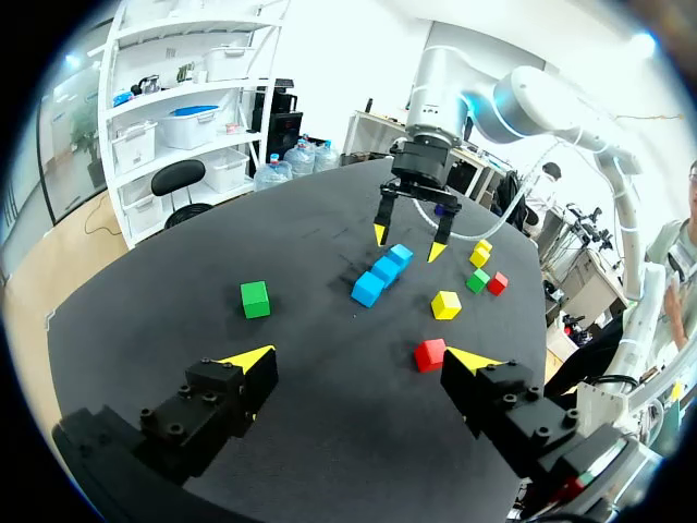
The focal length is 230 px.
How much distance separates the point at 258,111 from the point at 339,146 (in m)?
1.422

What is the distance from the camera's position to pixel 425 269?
1.296 ft

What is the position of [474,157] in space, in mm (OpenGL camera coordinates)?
(1271, 1201, -2090)

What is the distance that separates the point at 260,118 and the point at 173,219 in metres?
1.159

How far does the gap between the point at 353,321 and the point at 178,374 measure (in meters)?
0.225

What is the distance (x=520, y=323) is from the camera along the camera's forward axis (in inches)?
13.97

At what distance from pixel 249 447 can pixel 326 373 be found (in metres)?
0.117

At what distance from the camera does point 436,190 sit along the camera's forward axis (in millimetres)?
317

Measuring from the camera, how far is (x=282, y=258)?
33.1cm

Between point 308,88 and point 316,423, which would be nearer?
point 316,423

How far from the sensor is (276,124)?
57.12 inches

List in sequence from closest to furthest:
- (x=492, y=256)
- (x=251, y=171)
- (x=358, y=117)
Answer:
(x=492, y=256) < (x=251, y=171) < (x=358, y=117)

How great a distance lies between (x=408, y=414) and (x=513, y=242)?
2.090ft

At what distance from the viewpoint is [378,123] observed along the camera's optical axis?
9.527 ft

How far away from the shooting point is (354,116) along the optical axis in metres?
2.489

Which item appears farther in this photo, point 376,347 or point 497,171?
point 497,171

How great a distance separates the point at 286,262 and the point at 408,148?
0.791 feet

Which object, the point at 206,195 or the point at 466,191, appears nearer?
the point at 206,195

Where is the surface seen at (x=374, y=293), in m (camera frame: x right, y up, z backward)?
(0.019, -0.034, -0.289)

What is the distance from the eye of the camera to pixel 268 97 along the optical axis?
1.161 metres

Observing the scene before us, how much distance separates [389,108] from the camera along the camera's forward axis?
2.770 meters

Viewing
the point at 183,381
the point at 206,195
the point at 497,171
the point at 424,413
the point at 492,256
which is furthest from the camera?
the point at 497,171

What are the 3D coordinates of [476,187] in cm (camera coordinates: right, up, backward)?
(138.7, 92.7, -234.1)
